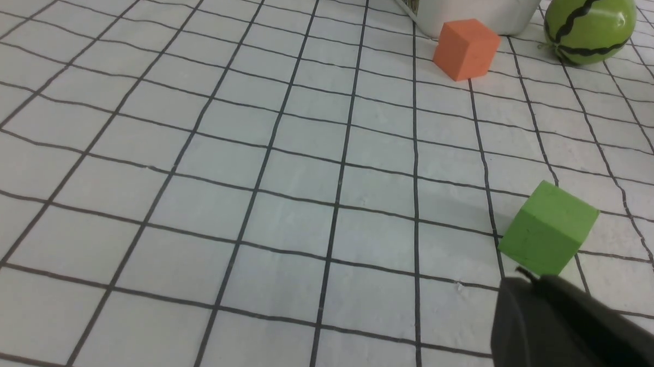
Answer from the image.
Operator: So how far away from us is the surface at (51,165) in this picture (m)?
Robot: Close to 0.282 m.
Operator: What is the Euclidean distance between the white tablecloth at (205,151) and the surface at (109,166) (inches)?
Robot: I get 2.2 in.
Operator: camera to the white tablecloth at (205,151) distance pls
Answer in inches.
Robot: Somewhere near 12.2 in.
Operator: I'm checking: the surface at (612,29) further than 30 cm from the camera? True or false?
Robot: True.
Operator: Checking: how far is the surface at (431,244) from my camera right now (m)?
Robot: The depth is 0.280 m.
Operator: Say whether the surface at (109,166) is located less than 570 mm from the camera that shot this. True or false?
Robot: True.
